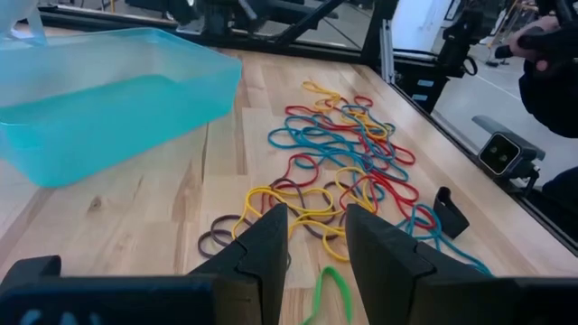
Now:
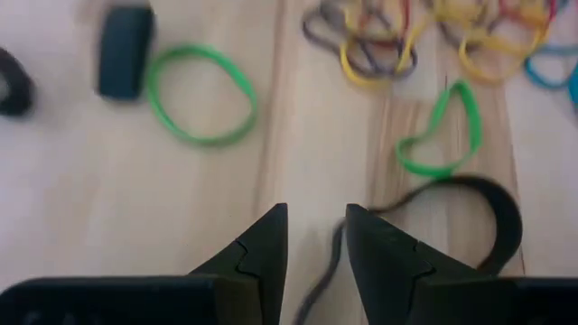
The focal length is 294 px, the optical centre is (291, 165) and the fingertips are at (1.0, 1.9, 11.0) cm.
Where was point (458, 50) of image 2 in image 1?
[322, 241]
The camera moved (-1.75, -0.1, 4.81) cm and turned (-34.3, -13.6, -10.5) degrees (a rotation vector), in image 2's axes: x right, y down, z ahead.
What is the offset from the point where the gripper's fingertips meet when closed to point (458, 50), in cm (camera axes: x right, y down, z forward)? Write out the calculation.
Match in image 1: (322, 241)
Lens distortion: small
With the camera's turn undone = (322, 241) rotated by (34.3, 13.6, 10.5) degrees = (401, 71)
Parallax in x = 401 - 458 = -57 px
Pixels from centre = 401 - 291 = 110 px
Depth = (focal length × move right - pixels from centre × move ahead) / parallax = (294 × (-1.75) - 110 × 4.81) / (-57) = (-514.5 - 529.1) / (-57) = -1043.6 / (-57) = 18.3 cm
Right of the camera ≈ 10.6 cm
Down from the camera ≈ -7.2 cm
From the fingertips = (right, down, depth) - fingertips = (10.6, -7.2, 18.3) - (1.0, 1.9, 11.0) = (9.6, -9.1, 7.3) cm
Would the fingertips close on that exact spot? no
